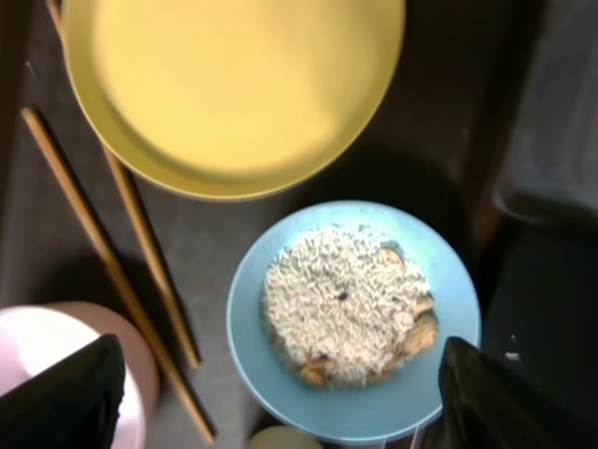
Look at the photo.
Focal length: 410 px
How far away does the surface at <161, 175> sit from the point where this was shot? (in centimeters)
22.9 centimeters
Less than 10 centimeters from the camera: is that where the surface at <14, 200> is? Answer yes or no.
No
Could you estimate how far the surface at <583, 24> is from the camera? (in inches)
8.3 inches
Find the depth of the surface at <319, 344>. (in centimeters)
23.6 centimeters
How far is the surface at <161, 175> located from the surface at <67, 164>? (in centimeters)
6.9 centimeters
